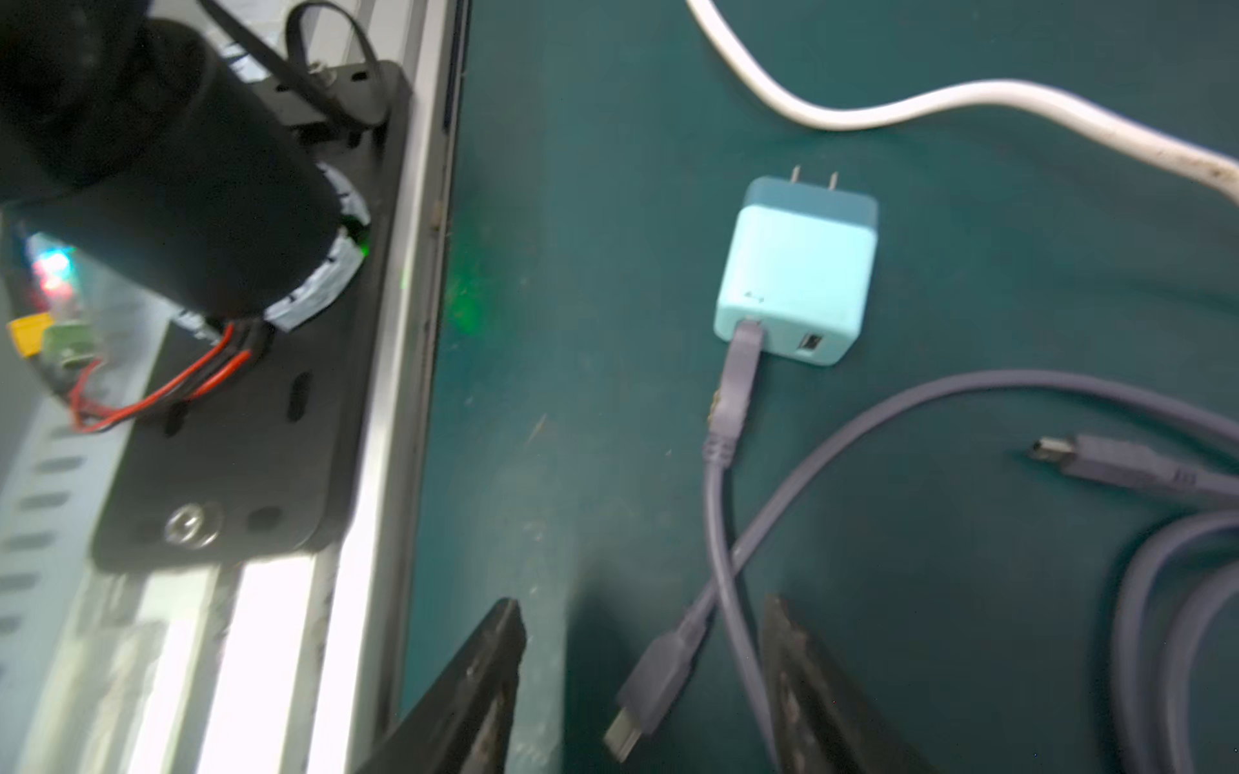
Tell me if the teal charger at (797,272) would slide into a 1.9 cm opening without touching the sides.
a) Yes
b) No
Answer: b) No
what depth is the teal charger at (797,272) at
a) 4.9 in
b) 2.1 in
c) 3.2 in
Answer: a) 4.9 in
